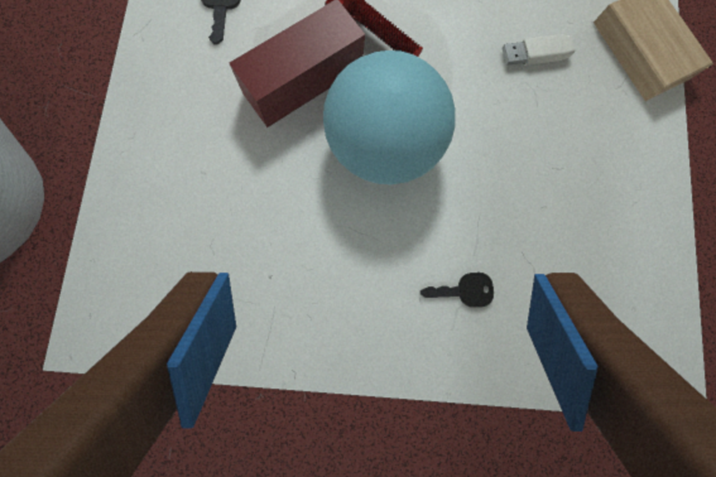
* **L/R of the bolt w.r.t. gripper:** left
* **camera-to-key at (465, 290) distance (meters):** 0.26
* **L/R of the block at (298, 62) w.r.t. gripper:** left
